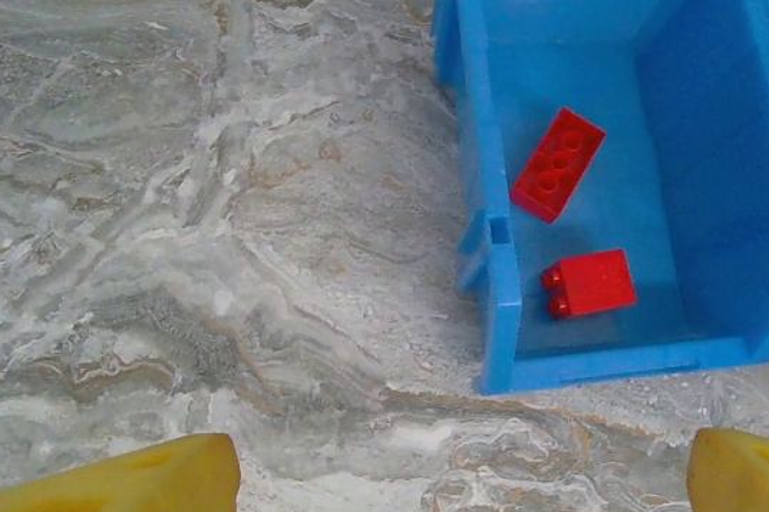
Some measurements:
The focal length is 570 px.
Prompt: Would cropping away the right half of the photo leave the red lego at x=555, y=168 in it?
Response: No.

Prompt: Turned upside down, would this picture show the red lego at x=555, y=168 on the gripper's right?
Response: No.

